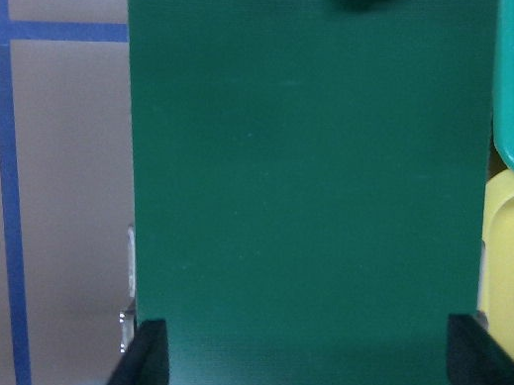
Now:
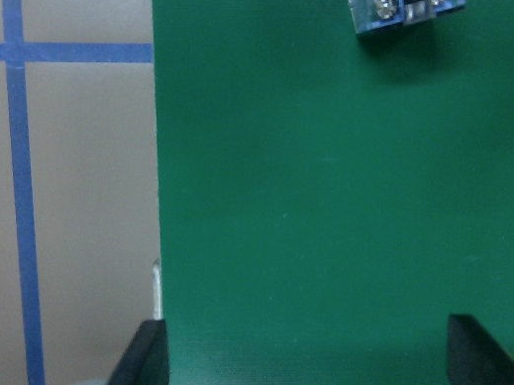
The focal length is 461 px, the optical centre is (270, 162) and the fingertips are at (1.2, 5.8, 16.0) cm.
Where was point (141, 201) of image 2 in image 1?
[120, 174]
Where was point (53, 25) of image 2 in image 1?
[38, 4]
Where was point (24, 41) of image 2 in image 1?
[9, 19]
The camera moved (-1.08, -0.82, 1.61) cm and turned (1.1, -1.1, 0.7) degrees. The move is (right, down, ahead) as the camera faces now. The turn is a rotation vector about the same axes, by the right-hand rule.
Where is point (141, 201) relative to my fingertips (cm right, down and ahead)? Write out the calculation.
Match in image 1: (120, 174)
Lens distortion: small
Without the rotation = (120, 174) rotated by (-1.1, 1.1, -0.7) degrees = (130, 185)
Disparity in y = 185 - 201 = -16 px
Pixels from centre = 185 - 162 = 23 px
Depth = (focal length * move down - pixels from centre * move ahead) / disparity = (461 * (-0.82) - 23 * 1.61) / (-16) = (-378.02 - 37.03) / (-16) = -415.05 / (-16) = 25.9 cm
Right of the camera = (x - centre x) * depth / focal length = (141 - 270) * 25.9 / 461 = -7.2 cm
Down from the camera = (y - centre y) * depth / focal length = (201 - 162) * 25.9 / 461 = 2.2 cm
From the fingertips = (right, down, depth) - fingertips = (-7.2, 2.2, 25.9) - (1.2, 5.8, 16.0) = (-8.4, -3.6, 9.9) cm
Would closing now pinch that exact spot? no
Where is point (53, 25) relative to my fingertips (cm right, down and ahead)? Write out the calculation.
Match in image 1: (38, 4)
Lens distortion: small
Without the rotation = (38, 4) rotated by (-1.1, 1.1, -0.7) degrees = (49, 18)
Disparity in y = 18 - 25 = -7 px, too small to triangulate
Estimated depth ≈ 23.9 cm
Right of the camera = (x - centre x) * depth / focal length = (53 - 270) * 23.9 / 461 = -11.3 cm
Down from the camera = (y - centre y) * depth / focal length = (25 - 162) * 23.9 / 461 = -7.1 cm
From the fingertips = (right, down, depth) - fingertips = (-11.3, -7.1, 23.9) - (1.2, 5.8, 16.0) = (-12.5, -12.9, 7.9) cm
Would closing now pinch that exact spot? no
